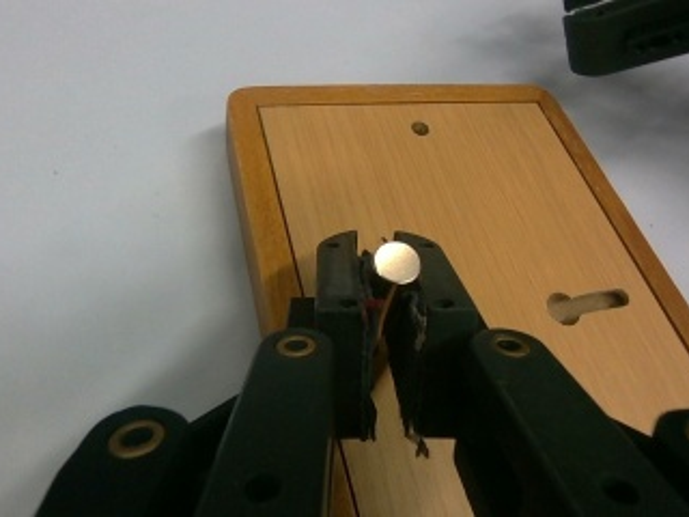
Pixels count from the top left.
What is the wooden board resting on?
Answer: The wooden board is resting on a plain white surface.
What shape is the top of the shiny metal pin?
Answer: The top of the pin is round and flat, like a small disc.
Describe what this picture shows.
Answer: A black gripper holds a small shiny pin with a round head above a light wooden board that has a darker wooden border, a small round hole and a keyhole-shaped slot, on a white surface.
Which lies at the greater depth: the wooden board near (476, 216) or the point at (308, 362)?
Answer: The wooden board near (476, 216)
